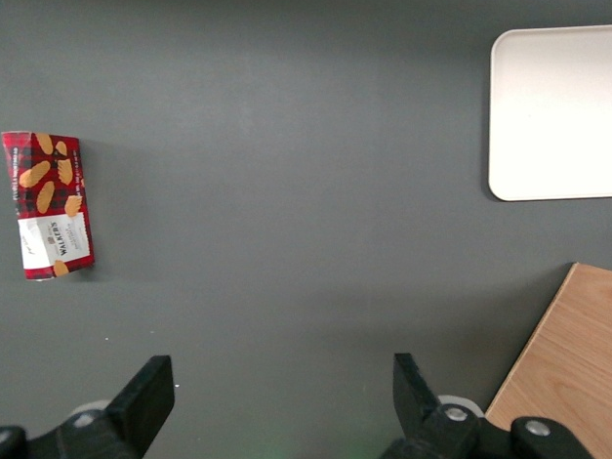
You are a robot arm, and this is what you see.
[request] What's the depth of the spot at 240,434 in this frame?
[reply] ~68.4 cm.
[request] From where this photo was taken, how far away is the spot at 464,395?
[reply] ~67.1 cm.
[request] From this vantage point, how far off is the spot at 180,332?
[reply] ~66.1 cm.
